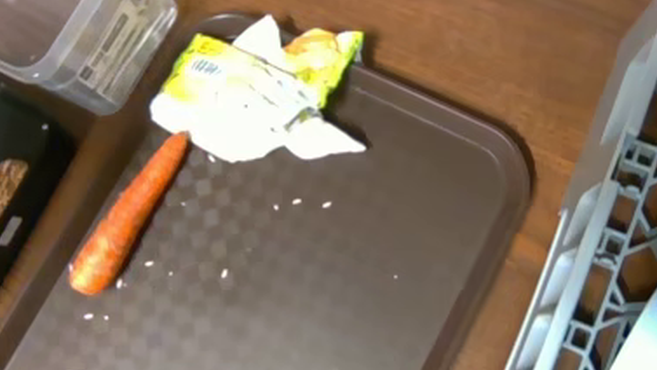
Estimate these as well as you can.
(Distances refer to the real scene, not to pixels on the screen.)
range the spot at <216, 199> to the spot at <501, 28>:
25.5 cm.
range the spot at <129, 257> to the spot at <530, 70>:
33.4 cm.
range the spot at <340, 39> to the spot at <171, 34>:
14.7 cm.
